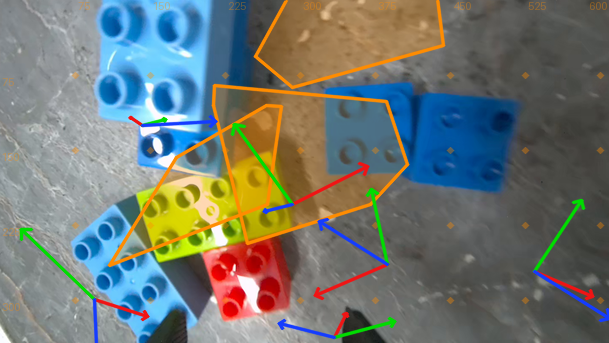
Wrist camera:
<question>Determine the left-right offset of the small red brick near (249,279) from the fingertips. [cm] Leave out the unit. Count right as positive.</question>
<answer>-1.0</answer>
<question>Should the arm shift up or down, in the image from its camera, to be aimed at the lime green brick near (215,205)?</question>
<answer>up</answer>
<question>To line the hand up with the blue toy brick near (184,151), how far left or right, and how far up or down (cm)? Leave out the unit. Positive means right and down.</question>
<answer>(-2.9, -4.8)</answer>
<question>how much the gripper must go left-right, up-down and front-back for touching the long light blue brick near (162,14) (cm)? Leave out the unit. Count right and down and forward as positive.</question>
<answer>(-2.8, -8.6, +1.7)</answer>
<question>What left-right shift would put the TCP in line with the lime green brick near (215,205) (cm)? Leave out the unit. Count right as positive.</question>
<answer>-2.4</answer>
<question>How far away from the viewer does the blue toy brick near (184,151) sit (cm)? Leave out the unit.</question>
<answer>9.5</answer>
